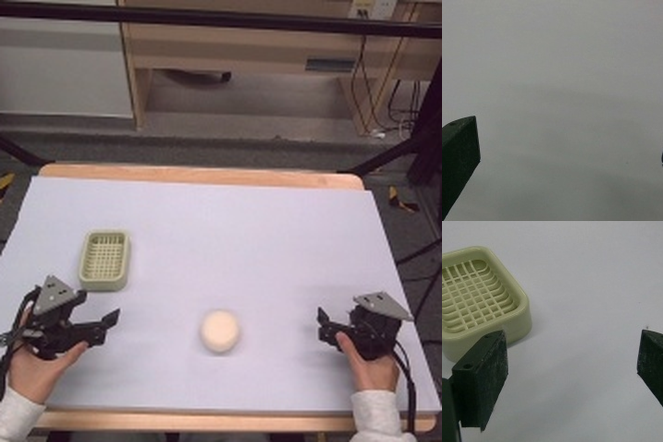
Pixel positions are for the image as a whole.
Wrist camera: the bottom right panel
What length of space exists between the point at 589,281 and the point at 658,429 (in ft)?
0.57

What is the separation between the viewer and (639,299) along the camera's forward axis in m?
0.24

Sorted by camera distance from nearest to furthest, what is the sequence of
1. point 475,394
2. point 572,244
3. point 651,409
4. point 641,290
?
1. point 475,394
2. point 651,409
3. point 641,290
4. point 572,244

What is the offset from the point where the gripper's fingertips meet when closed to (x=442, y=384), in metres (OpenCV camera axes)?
(-0.046, 0.010, -0.047)

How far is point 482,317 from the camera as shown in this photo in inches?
7.29

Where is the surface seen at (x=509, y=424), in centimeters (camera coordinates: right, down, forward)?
(-3.2, 6.8, 14.7)

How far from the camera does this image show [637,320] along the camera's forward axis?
0.22m

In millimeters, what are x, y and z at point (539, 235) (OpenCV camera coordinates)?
(-20, -152, 315)

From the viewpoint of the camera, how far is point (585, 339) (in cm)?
19.7

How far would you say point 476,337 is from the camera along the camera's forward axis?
160mm

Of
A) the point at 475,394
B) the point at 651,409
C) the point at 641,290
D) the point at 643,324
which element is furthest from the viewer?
the point at 641,290

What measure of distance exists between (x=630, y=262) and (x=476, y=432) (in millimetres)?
274

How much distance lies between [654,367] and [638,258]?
0.25 m

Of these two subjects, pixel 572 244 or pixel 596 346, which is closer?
pixel 596 346

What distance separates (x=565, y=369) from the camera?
176 mm

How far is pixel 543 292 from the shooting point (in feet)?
0.77

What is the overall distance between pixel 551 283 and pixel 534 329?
2.86 inches

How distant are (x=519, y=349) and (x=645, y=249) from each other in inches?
10.07

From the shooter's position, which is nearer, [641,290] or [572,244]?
[641,290]

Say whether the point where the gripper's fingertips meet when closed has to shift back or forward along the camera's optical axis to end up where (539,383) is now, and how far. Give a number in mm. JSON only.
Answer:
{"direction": "forward", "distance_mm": 54}

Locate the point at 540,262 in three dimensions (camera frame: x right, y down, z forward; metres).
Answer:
(-0.016, -0.093, 0.270)

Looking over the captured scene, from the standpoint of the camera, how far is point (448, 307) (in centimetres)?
19.1

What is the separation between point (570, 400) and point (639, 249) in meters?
0.26

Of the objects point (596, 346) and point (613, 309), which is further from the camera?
point (613, 309)

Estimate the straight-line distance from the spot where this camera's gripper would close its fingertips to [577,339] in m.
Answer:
0.08

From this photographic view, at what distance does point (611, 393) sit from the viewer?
0.17 metres

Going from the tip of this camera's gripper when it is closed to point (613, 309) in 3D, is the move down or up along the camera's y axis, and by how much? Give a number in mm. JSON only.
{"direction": "up", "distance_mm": 32}
